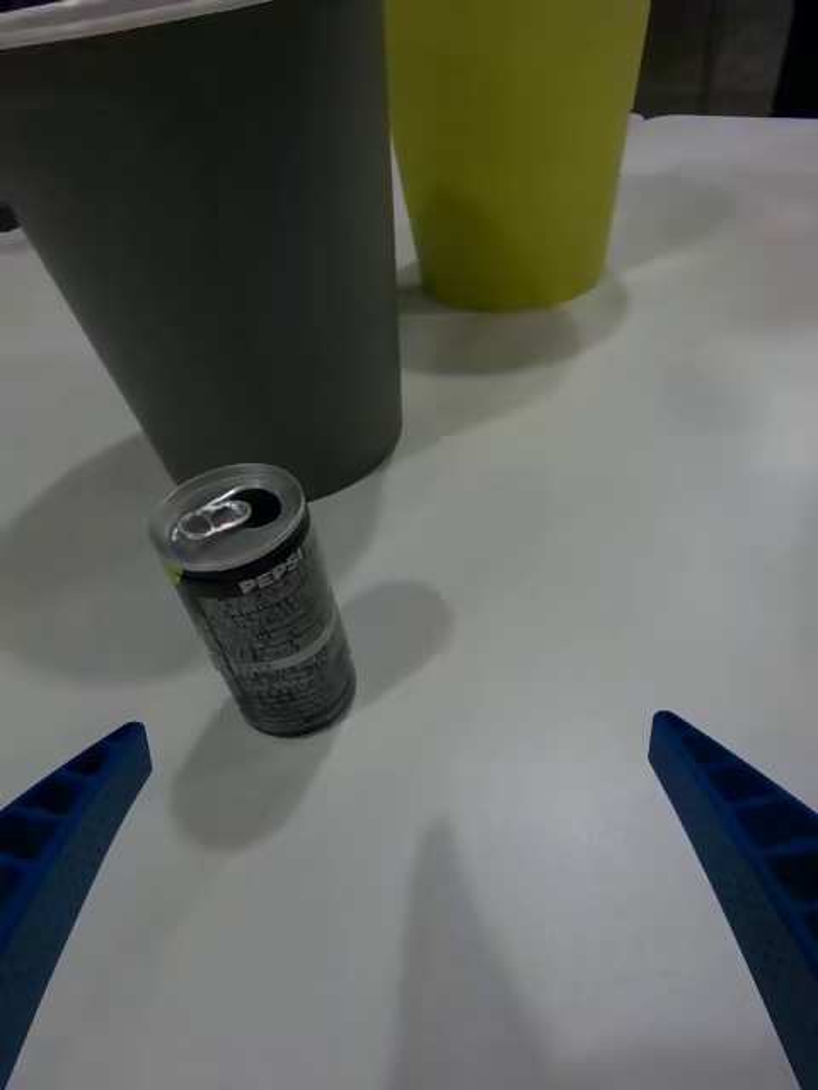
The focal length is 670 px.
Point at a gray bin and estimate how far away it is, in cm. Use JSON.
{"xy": [220, 240], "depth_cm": 26.9}
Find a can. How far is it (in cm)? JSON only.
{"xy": [254, 600], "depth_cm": 22.0}
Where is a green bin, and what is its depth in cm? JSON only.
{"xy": [513, 145], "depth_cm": 43.5}
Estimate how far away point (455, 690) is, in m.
0.285
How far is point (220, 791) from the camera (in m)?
0.264
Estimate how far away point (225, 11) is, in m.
0.214
